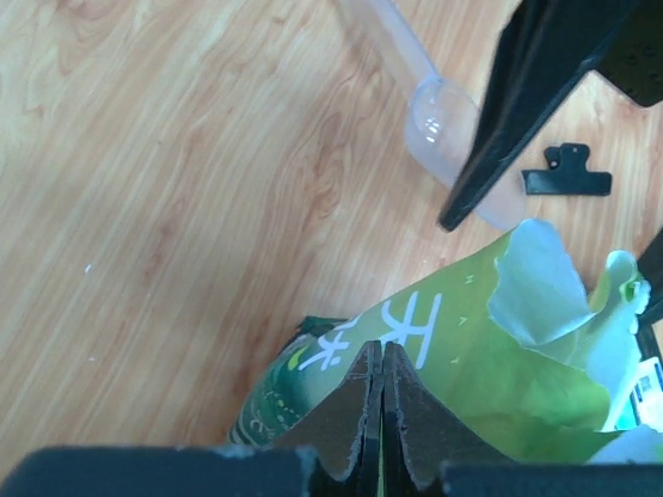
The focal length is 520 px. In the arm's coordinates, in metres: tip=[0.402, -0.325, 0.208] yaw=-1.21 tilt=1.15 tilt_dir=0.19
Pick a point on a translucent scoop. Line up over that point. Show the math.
Translucent scoop: at (442, 116)
Spot straight below the gripper: (332, 365)
Offset right in the image ≈ 0.112 m
Offset up in the image ≈ 0.201 m
Image right, in the arm's axes = (cos(yaw), sin(yaw)) = (cos(-1.21), sin(-1.21)) = (0.353, -0.936)
Image up, in the arm's axes = (-sin(yaw), cos(yaw)) = (0.936, 0.353)
Move = offset right · image right + offset up · image up = 0.112 · (0.353, -0.936) + 0.201 · (0.936, 0.353) = (0.228, -0.034) m
Target = tip + move = (0.402, -0.325) + (0.228, -0.034) = (0.630, -0.359) m
Distance to move = √(0.228² + (-0.034)²) = 0.231 m
Lined up to begin with (within 0.02 m)? 0.231 ≥ 0.02, so no
